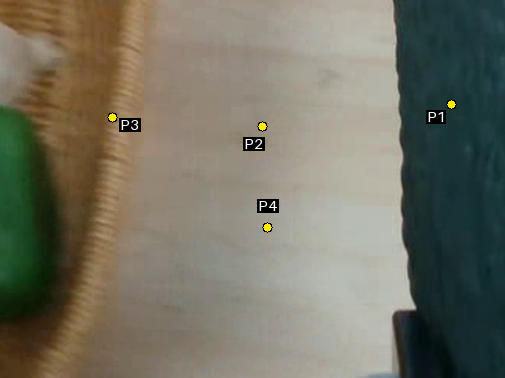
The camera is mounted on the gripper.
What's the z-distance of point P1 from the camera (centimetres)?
approximately 17 centimeters

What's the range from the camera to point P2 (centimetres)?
approximately 44 centimeters

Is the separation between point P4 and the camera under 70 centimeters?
yes

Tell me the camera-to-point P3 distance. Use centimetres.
approximately 36 centimeters

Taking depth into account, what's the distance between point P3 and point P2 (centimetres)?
approximately 9 centimeters

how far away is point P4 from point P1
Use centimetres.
approximately 26 centimeters

